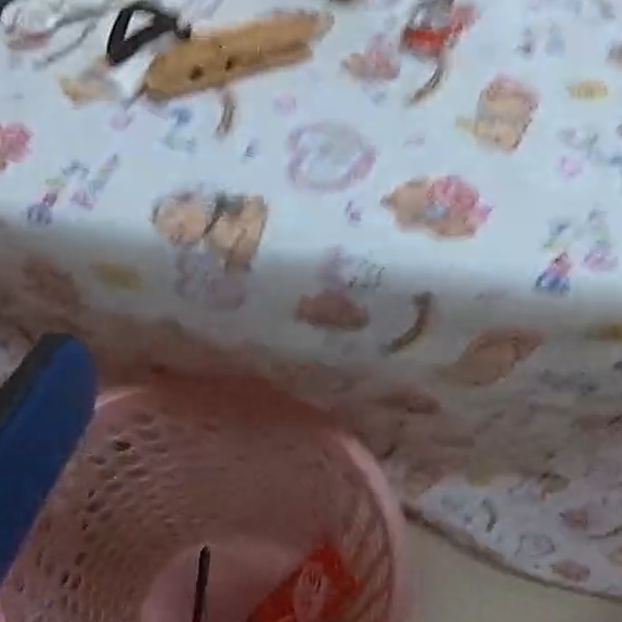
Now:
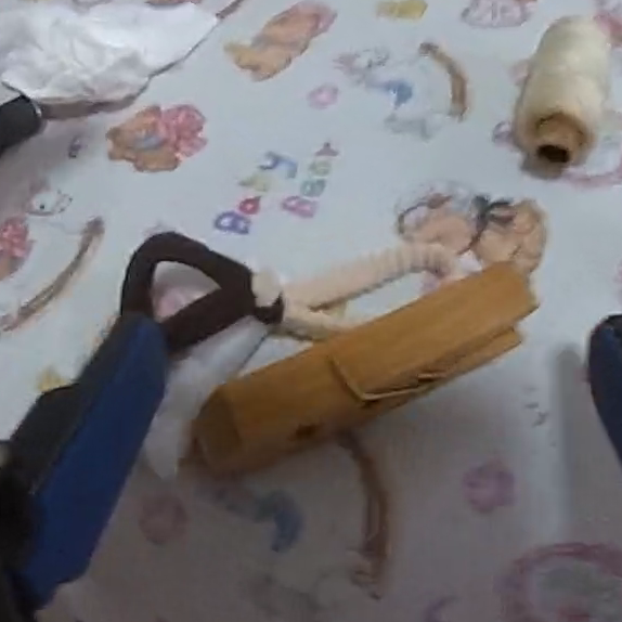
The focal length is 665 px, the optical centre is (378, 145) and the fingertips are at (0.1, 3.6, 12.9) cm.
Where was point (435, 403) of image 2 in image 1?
[263, 78]
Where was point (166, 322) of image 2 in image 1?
[134, 35]
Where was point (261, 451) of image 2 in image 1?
[174, 76]
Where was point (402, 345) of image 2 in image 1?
[247, 38]
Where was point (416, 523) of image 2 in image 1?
[248, 116]
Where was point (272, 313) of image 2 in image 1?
[185, 33]
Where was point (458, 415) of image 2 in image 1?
[274, 81]
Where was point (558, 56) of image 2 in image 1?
out of view
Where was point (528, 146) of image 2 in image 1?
out of view
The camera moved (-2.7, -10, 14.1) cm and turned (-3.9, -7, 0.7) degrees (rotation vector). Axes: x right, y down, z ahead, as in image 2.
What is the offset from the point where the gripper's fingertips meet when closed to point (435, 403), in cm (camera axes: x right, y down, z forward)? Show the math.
In image 1: (263, 78)
Lens distortion: significant, but it mostly cancels in the depth
With the camera's turn undone = (263, 78) rotated by (3.9, 7, -0.7) degrees = (344, 34)
Shift in y = 34 − 403 = -369 px
Pixels from centre = 34 − 145 = -111 px
Depth = (focal length × move down − pixels from centre × move ahead) / shift = (665 × (-10) − (-111) × 14.1) / (-369) = (-6650 − (-1565.1)) / (-369) = -5084.9 / (-369) = 13.8 cm
Right of the camera ≈ 1.3 cm
Down from the camera ≈ 5.7 cm
Offset = (right, down, depth) − fingertips = (1.3, 5.7, 13.8) − (0.1, 3.6, 12.9) = (1.2, 2.1, 0.9) cm
Between the fingers? no
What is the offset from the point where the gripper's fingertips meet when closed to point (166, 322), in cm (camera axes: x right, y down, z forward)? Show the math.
In image 1: (134, 35)
Lens distortion: significant, but it mostly cancels in the depth
With the camera's turn undone = (134, 35) rotated by (3.9, 7, -0.7) degrees = (219, -5)
Shift in y = -5 − 322 = -327 px
Pixels from centre = -5 − 145 = -150 px
Depth = (focal length × move down − pixels from centre × move ahead) / shift = (665 × (-10) − (-150) × 14.1) / (-327) = (-6650 − (-2115)) / (-327) = -4535 / (-327) = 13.9 cm
Right of the camera ≈ -4.7 cm
Down from the camera ≈ 3.9 cm
Offset = (right, down, depth) − fingertips = (-4.7, 3.9, 13.9) − (0.1, 3.6, 12.9) = (-4.8, 0.3, 1.0) cm
Between the fingers? maybe
